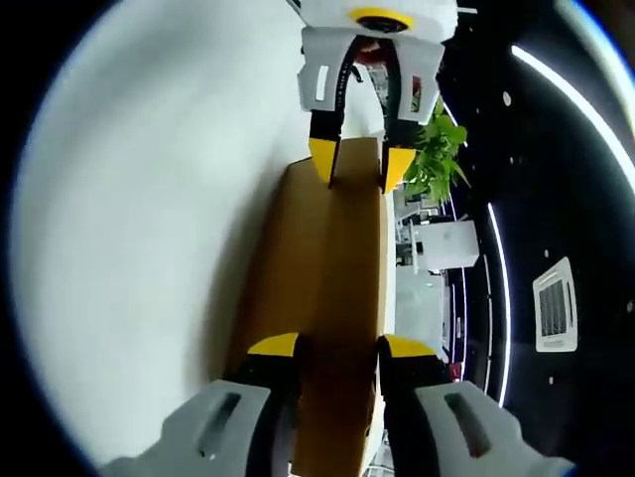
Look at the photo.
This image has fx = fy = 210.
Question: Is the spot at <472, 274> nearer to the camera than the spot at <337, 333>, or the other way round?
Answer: the spot at <337, 333>

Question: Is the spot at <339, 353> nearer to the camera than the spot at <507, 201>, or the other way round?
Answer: the spot at <339, 353>

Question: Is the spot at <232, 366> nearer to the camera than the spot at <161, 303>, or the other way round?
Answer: the spot at <161, 303>

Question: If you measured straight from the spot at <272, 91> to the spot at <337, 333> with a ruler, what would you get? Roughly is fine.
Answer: 11 inches

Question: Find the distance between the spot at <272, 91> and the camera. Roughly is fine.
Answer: 8 inches

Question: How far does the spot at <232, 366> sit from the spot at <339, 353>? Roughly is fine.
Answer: 4 inches

